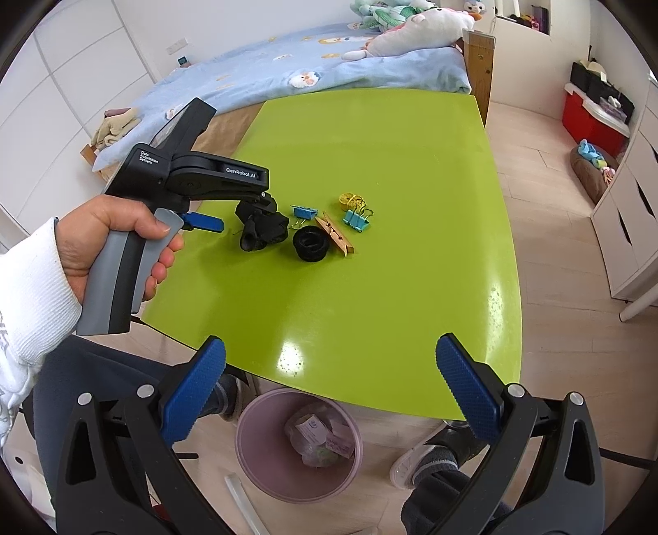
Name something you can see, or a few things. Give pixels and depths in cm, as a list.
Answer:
- pink wastebasket (255, 432): 37.6 cm
- blue-quilted bed (255, 78): 59.6 cm
- glossy lime-green tabletop (370, 288): 23.4 cm

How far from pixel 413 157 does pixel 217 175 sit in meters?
0.266

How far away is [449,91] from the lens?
40.6cm

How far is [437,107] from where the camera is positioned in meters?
0.378

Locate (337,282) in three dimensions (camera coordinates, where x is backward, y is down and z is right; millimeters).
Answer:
(-244, 15, 9)

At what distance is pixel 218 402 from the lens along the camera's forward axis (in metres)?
0.430

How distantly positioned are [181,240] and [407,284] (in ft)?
0.665

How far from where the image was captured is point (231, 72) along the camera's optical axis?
33.49 inches

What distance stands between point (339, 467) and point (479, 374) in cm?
48.4

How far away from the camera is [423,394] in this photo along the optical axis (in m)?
0.177

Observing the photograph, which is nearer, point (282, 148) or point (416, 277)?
point (416, 277)

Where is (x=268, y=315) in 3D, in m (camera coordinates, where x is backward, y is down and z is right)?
(-0.242, 0.048, -0.060)

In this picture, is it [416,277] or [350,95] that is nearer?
[416,277]

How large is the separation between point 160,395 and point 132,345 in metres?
0.993

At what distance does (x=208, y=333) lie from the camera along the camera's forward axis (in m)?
0.244

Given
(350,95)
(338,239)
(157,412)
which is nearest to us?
(157,412)

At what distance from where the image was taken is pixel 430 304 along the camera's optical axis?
0.704 feet

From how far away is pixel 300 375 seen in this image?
8.11 inches
